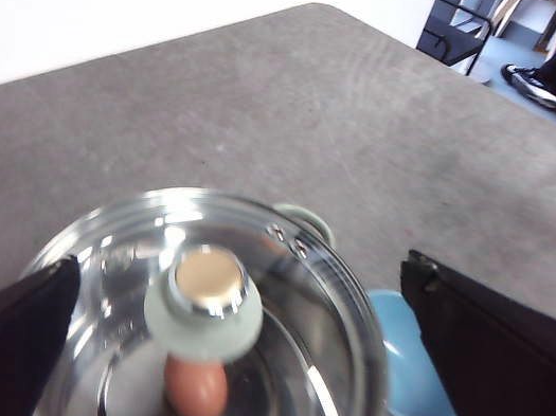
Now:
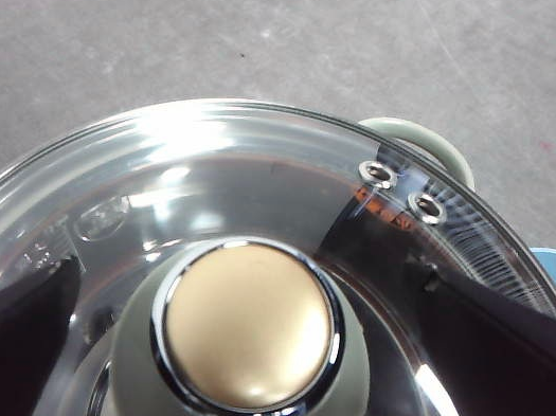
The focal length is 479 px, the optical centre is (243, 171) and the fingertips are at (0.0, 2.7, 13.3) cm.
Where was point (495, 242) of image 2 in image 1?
[338, 272]
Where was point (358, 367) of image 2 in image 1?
[255, 304]
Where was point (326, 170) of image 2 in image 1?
[251, 231]
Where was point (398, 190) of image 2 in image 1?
[286, 239]
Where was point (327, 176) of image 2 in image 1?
[252, 234]
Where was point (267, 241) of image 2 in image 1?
[220, 252]
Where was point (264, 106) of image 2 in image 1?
[217, 195]
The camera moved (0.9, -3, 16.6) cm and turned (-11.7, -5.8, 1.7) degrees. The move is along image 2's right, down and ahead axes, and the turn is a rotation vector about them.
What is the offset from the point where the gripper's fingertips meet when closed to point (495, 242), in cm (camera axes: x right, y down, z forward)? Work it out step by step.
Match in image 1: (338, 272)
Lens distortion: small
Corrected for the turn = (338, 272) rotated by (11.7, 5.8, -1.7) degrees = (389, 170)
Shift in x = 389 − 495 = -106 px
Pixels from centre = 389 − 243 = 146 px
Depth = (focal length × move right − pixels from centre × move ahead) / shift = (479 × 0.9 − 146 × 16.6) / (-106) = (431.1 − 2423.6) / (-106) = -1992.5 / (-106) = 18.8 cm
Right of the camera = (x − centre x) × depth / focal length = (495 − 243) × 18.8 / 479 = 9.9 cm
Down from the camera = (y − centre y) × depth / focal length = (242 − 171) × 18.8 / 479 = 2.8 cm
From the fingertips = (right, down, depth) − fingertips = (9.9, 2.8, 18.8) − (0.0, 2.7, 13.3) = (9.9, 0.1, 5.5) cm
If I closed now, would that point be between the fingertips? no
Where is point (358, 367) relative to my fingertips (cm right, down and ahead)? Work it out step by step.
Match in image 1: (255, 304)
Lens distortion: small
Corrected for the turn = (255, 304) rotated by (11.7, 5.8, -1.7) degrees = (305, 202)
Shift in y = 202 − 367 = -165 px
Pixels from centre = 202 − 171 = 31 px
Depth = (focal length × move down − pixels from centre × move ahead) / shift = (479 × (-3) − 31 × 16.6) / (-165) = (-1437 − 514.6) / (-165) = -1951.6 / (-165) = 11.8 cm
Right of the camera = (x − centre x) × depth / focal length = (358 − 243) × 11.8 / 479 = 2.8 cm
Down from the camera = (y − centre y) × depth / focal length = (367 − 171) × 11.8 / 479 = 4.8 cm
From the fingertips = (right, down, depth) − fingertips = (2.8, 4.8, 11.8) − (0.0, 2.7, 13.3) = (2.8, 2.1, -1.5) cm
If I closed now, would that point be between the fingertips? maybe
